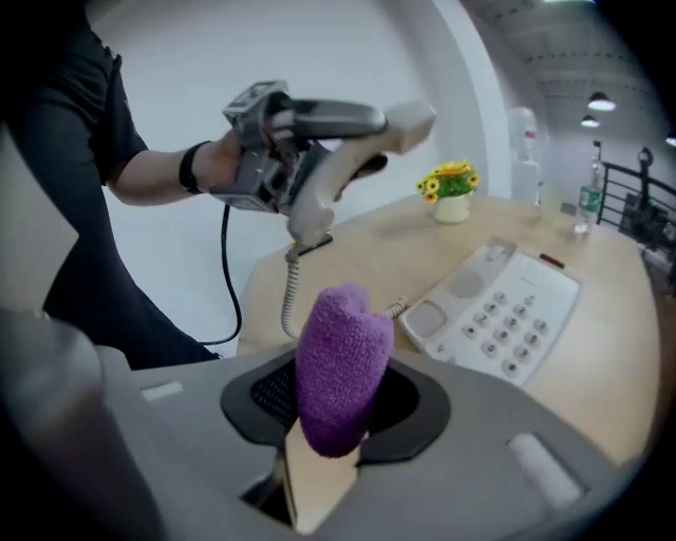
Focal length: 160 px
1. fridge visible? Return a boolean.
False
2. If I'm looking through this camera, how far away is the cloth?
6.8cm
